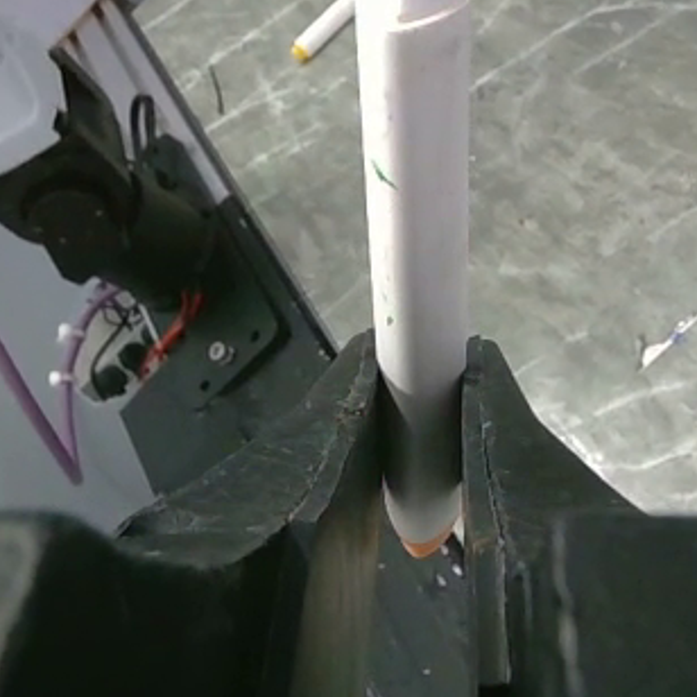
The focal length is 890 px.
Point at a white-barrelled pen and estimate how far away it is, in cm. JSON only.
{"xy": [410, 21], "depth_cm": 9.3}
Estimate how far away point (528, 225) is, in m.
0.433
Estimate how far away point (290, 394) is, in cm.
46.3
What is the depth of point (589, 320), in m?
0.398
